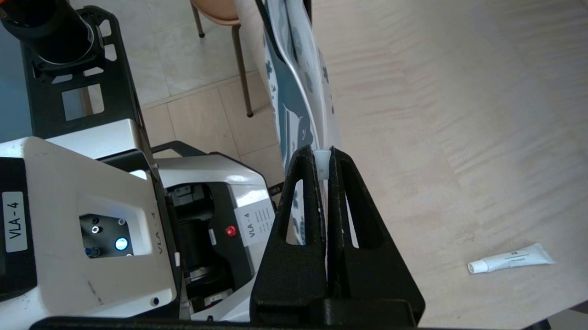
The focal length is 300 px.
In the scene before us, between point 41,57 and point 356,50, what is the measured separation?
48.9cm

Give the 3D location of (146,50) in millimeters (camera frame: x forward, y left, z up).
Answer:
(1243, 626, 489)

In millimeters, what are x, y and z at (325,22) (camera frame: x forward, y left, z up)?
(327, -35, 160)

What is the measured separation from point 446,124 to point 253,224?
0.583m

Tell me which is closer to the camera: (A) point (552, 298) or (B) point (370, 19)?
(A) point (552, 298)

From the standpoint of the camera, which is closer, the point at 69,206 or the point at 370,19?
the point at 69,206

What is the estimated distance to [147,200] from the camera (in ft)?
1.371

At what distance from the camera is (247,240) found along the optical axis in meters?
0.763

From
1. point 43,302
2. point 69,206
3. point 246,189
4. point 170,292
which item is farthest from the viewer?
point 246,189

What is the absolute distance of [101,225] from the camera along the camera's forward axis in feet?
1.435

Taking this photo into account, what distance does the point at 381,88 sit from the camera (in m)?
0.302

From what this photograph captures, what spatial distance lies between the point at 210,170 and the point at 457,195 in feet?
2.103

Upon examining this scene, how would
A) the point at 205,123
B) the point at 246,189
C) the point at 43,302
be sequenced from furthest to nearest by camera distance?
the point at 205,123
the point at 246,189
the point at 43,302

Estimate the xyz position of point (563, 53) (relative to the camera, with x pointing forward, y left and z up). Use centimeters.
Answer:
(30.6, -28.5, 11.8)

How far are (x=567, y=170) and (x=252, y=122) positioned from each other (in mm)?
965

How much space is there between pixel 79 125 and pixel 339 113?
412 mm

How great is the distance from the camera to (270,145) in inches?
43.29

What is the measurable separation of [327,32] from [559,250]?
0.304 metres

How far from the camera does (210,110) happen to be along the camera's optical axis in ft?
3.778

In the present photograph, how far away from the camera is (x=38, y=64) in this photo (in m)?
0.462

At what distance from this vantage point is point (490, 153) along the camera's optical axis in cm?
28.1

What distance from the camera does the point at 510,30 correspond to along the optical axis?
31.6 centimetres

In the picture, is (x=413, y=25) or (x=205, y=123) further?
(x=205, y=123)
